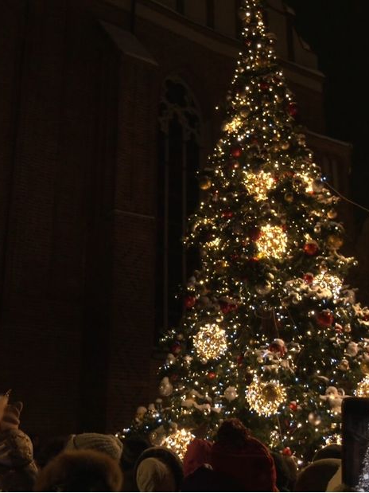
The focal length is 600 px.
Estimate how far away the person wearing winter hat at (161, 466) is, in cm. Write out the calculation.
Edge pixels: (134, 474), (183, 474)
Real size ≈ 26.5 cm
Size in the image = 183 − 134 = 49 px
Depth = focal length × real size ÷ size in the image = 600 × 26.5 ÷ 49 = 324.5 cm
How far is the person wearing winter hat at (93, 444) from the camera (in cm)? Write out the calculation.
Edge pixels: (68, 439), (123, 451)
Real size ≈ 37.9 cm
Size in the image = √((123 − 68)² + (451 − 439)²) = 56 px
Depth = focal length × real size ÷ size in the image = 600 × 37.9 ÷ 56 = 406.1 cm
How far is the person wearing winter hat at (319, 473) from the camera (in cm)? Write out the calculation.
Edge pixels: (293, 490), (340, 460)
Real size ≈ 32.9 cm
Size in the image = √((340 − 293)² + (490 − 460)²) = 56 px
Depth = focal length × real size ÷ size in the image = 600 × 32.9 ÷ 56 = 352.5 cm
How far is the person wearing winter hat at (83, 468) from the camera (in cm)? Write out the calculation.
Edge pixels: (38, 475), (122, 475)
Real size ≈ 31.6 cm
Size in the image = 122 − 38 = 84 px
Depth = focal length × real size ÷ size in the image = 600 × 31.6 ÷ 84 = 225.7 cm
